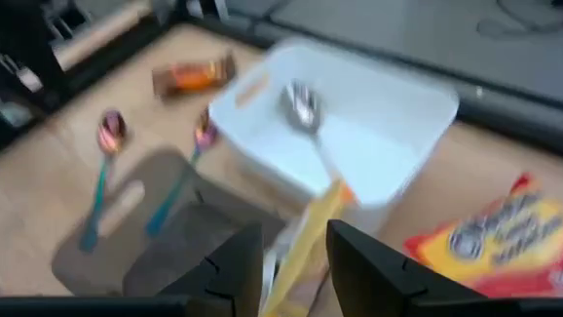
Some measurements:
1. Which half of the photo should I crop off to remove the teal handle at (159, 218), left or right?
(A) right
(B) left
B
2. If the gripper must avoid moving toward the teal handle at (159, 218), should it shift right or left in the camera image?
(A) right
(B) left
A
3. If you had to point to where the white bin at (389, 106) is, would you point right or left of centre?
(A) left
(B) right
B
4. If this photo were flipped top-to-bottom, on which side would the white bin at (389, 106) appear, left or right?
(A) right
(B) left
A
